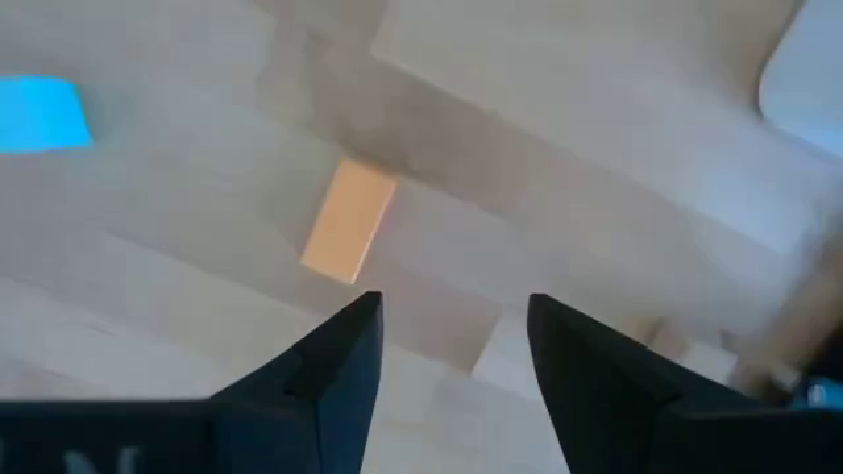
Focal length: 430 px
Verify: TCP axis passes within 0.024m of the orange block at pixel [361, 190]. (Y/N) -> N
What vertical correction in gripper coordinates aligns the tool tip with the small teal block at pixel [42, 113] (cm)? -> up 4.1cm
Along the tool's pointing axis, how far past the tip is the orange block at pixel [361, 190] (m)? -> 0.116m
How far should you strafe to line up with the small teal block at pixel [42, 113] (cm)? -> left 18.3cm
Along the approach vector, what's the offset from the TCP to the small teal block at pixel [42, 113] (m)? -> 0.103m
